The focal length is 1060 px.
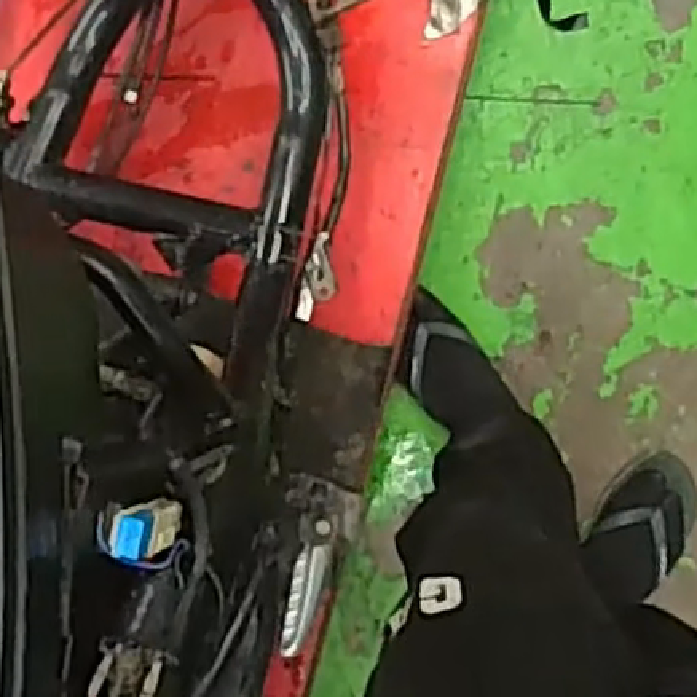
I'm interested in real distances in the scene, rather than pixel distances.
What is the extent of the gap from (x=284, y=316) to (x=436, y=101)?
1.224ft

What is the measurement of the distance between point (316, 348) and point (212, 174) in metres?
0.24

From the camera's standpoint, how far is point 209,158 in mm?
1199

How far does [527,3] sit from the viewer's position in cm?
126.5

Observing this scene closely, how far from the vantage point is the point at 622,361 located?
128.2cm

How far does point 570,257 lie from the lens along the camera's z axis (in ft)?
4.21

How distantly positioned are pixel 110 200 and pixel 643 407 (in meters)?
0.70

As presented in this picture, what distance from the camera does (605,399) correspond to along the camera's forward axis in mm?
1291

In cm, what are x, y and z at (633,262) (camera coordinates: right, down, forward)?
(34.1, -10.4, 126.3)

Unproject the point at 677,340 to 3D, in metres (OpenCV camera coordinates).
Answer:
(0.391, -0.011, 1.268)

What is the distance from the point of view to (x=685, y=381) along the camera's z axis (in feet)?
4.18

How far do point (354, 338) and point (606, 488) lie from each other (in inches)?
14.63

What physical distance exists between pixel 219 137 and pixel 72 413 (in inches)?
25.02

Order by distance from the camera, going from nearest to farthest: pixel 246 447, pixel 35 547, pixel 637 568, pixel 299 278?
pixel 35 547 → pixel 246 447 → pixel 299 278 → pixel 637 568

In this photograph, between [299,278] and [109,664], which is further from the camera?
[299,278]

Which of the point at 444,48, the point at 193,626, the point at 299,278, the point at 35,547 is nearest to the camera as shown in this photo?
the point at 35,547

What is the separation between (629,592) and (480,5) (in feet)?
2.24

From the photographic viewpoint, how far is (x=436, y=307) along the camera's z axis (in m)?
1.29

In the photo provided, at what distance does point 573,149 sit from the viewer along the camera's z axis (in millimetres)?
1266

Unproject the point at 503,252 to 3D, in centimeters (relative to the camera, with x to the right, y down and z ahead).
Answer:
(18.9, -11.8, 129.0)

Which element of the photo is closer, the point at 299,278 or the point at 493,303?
the point at 299,278

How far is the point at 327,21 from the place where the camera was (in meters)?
0.95

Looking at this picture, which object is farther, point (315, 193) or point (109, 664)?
point (315, 193)
